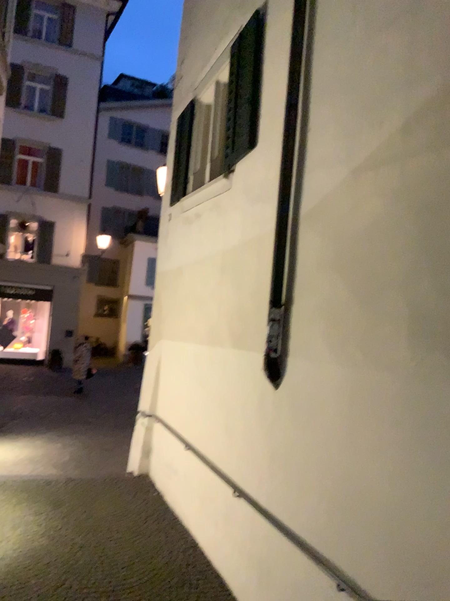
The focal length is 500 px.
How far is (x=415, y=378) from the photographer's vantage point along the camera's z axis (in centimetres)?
237

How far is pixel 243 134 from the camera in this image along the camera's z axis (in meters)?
4.66

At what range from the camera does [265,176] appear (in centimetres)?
417

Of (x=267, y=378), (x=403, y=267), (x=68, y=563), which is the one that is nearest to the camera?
(x=403, y=267)

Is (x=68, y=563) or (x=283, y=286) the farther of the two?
(x=68, y=563)

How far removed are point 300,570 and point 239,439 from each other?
1.24 metres

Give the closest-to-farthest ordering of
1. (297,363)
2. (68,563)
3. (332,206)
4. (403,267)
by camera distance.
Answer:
1. (403,267)
2. (332,206)
3. (297,363)
4. (68,563)

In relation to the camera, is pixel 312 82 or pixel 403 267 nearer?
pixel 403 267

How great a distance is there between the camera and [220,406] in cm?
465

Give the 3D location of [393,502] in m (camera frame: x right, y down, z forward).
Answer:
(0.82, 1.01, 2.41)

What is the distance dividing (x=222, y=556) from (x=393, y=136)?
11.8ft

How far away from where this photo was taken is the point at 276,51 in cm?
416

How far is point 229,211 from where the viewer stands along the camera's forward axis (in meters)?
4.93

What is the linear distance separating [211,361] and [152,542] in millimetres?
1854

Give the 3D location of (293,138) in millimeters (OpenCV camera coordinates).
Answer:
(498, -1123, 3617)

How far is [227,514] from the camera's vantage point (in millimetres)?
4242

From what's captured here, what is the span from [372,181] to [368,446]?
145 cm

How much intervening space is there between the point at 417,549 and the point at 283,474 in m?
1.27

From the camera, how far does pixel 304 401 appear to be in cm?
328

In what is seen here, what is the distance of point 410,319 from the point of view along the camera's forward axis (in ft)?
8.01

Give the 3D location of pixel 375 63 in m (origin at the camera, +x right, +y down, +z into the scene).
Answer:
(0.87, -1.32, 2.87)

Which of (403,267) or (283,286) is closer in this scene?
(403,267)

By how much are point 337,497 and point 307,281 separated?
136cm
